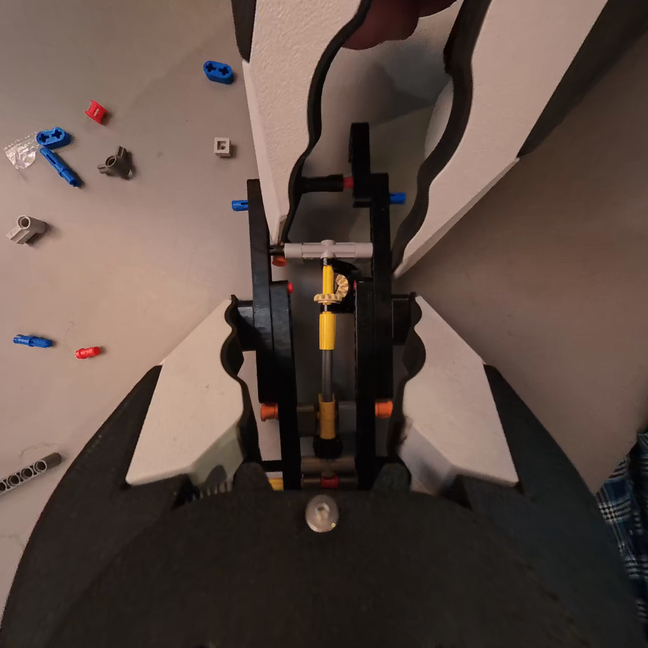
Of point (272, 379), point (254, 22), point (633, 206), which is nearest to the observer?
point (254, 22)

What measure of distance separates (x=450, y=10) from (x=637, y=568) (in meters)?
0.33

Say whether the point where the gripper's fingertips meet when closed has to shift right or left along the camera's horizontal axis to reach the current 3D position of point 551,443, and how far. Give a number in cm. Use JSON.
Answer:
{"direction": "right", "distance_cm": 5.4}

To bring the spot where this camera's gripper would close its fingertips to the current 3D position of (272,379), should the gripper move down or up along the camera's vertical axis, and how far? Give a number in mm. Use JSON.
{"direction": "down", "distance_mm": 40}

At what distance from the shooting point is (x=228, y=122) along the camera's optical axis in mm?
149

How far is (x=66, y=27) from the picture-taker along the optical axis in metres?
0.15

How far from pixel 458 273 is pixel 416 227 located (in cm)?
6.1

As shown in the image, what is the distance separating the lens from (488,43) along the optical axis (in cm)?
6.7

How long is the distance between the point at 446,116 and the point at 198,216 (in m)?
0.13

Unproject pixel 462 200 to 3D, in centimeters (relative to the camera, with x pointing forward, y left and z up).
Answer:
(9.4, -4.8, 4.3)

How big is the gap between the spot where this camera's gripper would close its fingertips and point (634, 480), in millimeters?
203

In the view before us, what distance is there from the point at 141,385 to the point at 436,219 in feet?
0.37

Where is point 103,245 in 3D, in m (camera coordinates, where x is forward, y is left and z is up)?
(0.151, 0.122, 0.044)

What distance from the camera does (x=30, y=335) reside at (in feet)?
0.49

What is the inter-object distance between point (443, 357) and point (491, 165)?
0.06 m

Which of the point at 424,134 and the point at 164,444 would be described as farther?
the point at 424,134

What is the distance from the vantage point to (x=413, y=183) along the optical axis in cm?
14.9

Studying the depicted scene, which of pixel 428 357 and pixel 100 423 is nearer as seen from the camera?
pixel 428 357

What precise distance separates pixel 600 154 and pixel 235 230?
0.20 meters

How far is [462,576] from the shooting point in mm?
42

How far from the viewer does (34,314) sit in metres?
0.15

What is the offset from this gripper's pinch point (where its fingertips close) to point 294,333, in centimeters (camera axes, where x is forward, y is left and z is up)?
(-0.1, 1.7, -2.1)

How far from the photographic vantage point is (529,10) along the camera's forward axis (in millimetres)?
62

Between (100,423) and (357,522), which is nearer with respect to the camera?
(357,522)

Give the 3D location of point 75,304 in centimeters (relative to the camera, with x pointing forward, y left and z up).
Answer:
(15.1, 13.8, 1.1)

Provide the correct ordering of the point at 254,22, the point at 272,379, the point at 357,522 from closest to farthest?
the point at 357,522 < the point at 254,22 < the point at 272,379

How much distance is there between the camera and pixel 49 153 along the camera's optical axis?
14.5 cm
